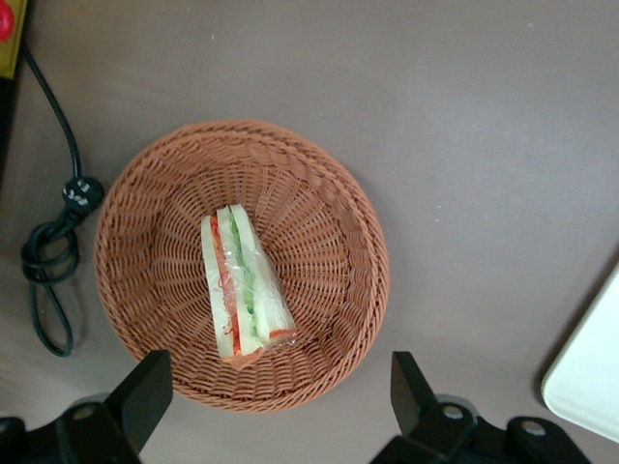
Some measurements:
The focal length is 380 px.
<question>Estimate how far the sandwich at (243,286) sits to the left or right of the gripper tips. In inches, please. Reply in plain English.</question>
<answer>Around 1.8 inches left.</answer>
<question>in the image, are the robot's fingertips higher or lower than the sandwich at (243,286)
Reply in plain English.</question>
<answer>In the image, the robot's fingertips appear lower than the sandwich at (243,286).</answer>
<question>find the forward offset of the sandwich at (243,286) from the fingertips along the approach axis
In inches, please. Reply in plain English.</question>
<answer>6.2 inches ahead.</answer>
